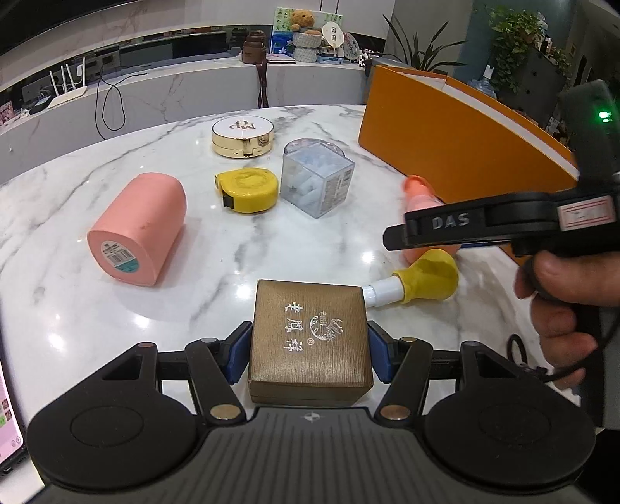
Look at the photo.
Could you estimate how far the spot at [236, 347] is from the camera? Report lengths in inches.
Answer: Roughly 4 in.
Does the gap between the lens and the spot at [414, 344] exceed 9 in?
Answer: No.
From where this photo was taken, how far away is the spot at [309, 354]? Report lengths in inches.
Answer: Roughly 5 in.
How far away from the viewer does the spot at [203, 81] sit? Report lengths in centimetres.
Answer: Roughly 103 cm.
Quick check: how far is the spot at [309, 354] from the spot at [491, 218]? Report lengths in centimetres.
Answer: Roughly 11 cm.
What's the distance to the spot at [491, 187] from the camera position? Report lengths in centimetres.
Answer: Roughly 25 cm.
